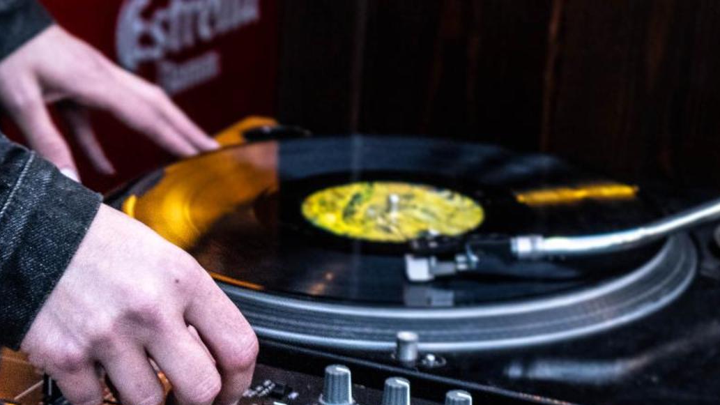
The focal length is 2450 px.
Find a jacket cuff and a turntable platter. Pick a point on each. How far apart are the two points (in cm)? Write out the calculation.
Jacket cuff: at (19, 253), depth ≈ 111.2 cm
Turntable platter: at (366, 221), depth ≈ 147.9 cm
Gap in the image plane ≈ 21.0 cm
Depth gap = 147.9 - 111.2 = 36.7 cm
Straight-line distance = √(gap in the image plane² + depth gap²) = √(21.0² + 36.7²) = 42.3 cm
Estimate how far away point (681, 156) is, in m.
1.946
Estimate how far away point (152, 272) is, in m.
1.105
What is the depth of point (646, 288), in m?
1.365
